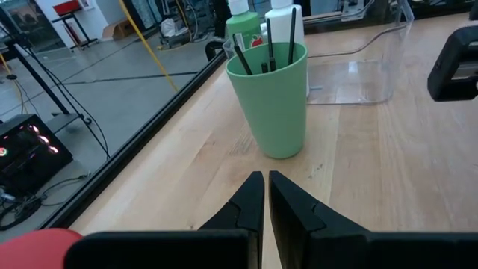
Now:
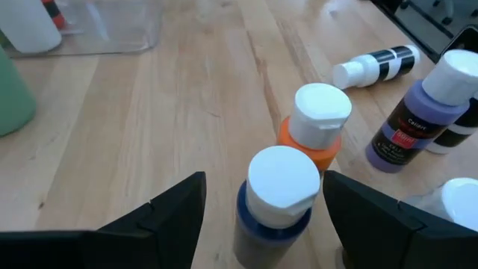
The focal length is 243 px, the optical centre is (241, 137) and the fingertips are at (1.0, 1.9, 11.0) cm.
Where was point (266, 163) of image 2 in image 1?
out of view
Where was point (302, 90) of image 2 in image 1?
out of view
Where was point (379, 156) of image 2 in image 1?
out of view
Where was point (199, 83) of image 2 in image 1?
[449, 134]
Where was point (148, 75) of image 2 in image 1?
[390, 123]
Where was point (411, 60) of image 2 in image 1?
out of view
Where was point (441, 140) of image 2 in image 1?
out of view
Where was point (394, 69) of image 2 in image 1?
out of view
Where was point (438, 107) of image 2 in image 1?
out of view
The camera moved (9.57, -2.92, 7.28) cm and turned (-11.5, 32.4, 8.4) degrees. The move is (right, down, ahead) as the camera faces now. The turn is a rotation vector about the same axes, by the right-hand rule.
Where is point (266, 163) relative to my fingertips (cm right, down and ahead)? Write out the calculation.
Same point in image 1: out of view, so can't triangulate
Depth ~ 9.2 cm
Right of the camera = (x - centre x) * depth / focal length = (266 - 241) * 9.2 / 243 = 0.9 cm
Down from the camera = (y - centre y) * depth / focal length = (163 - 137) * 9.2 / 243 = 1.0 cm
Offset = (right, down, depth) - fingertips = (0.9, 1.0, 9.2) - (1.0, 1.9, 11.0) = (-0.1, -0.9, -1.8) cm
If I closed now, would that point be between the fingertips? maybe
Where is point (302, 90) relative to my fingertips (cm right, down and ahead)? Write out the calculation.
Same point in image 1: out of view, so can't triangulate
Depth ~ 11.9 cm
Right of the camera = (x - centre x) * depth / focal length = (302 - 241) * 11.9 / 243 = 3.0 cm
Down from the camera = (y - centre y) * depth / focal length = (90 - 137) * 11.9 / 243 = -2.3 cm
Offset = (right, down, depth) - fingertips = (3.0, -2.3, 11.9) - (1.0, 1.9, 11.0) = (2.0, -4.2, 0.9) cm
If I closed now, would that point be between the fingertips? no
